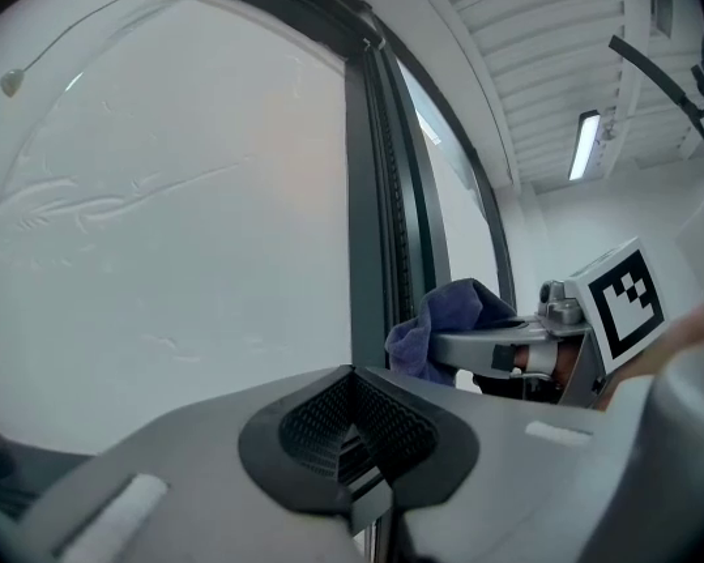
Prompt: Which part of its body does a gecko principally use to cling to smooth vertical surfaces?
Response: Its toe pads

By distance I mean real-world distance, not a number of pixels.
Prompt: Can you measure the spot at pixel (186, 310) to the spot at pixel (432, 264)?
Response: Approx. 252 mm.

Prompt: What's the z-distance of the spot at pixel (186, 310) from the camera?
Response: Approx. 127 mm.

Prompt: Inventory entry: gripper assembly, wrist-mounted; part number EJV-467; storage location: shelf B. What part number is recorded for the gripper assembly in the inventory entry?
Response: EJV-467

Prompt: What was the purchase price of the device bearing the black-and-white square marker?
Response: The price of the device cannot be determined from the photo.

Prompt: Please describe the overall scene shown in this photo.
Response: The photo is a wide-angle view from a gripper, whose grey body and dark, textured jaws occupy the lower part of the picture, facing a large pale panel set in a dark frame. To the right, another grey gripper device bearing a black-and-white square marker is next to a bluish-purple cloth. The background shows white walls and a white ceiling with an illuminated light fixture.

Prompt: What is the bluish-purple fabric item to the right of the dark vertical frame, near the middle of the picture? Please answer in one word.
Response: Cloth

